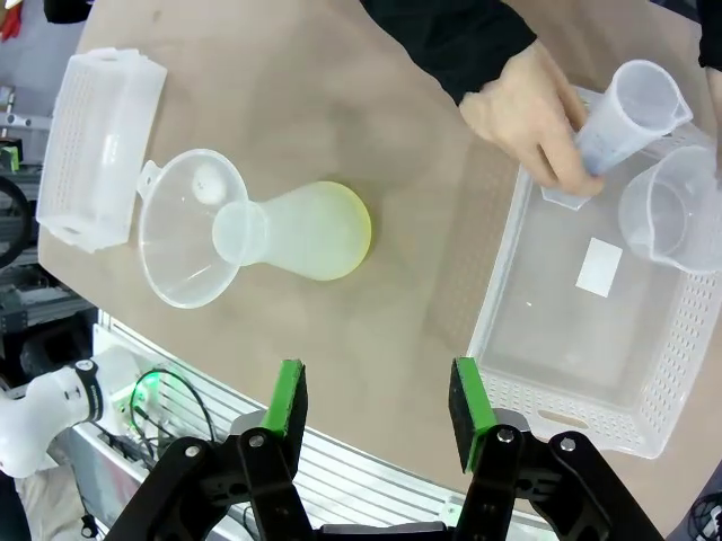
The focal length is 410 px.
Does the paper label @ column 598, row 267 lie beyond 70 cm of the camera?
Options: No | Yes
Answer: No
From the camera, how far is the solution @ column 344, row 231?
Options: 20.6 cm | 37.9 cm | 11.2 cm
Answer: 37.9 cm
Tell me the distance from the camera to point column 700, row 129.
Options: 52.0 cm | 30.2 cm
Answer: 30.2 cm
Looking at this photo, is point column 570, row 103 or point column 218, row 405 farther from where the picture was taken?
Options: point column 570, row 103 | point column 218, row 405
Answer: point column 218, row 405
Estimate depth: point column 466, row 215.
Options: 39.5 cm | 8.2 cm | 3.7 cm | 18.0 cm
Answer: 39.5 cm
Please give distance of the paper label @ column 598, row 267 from point column 564, row 47.
Options: 23.0 cm | 39.3 cm
Answer: 23.0 cm
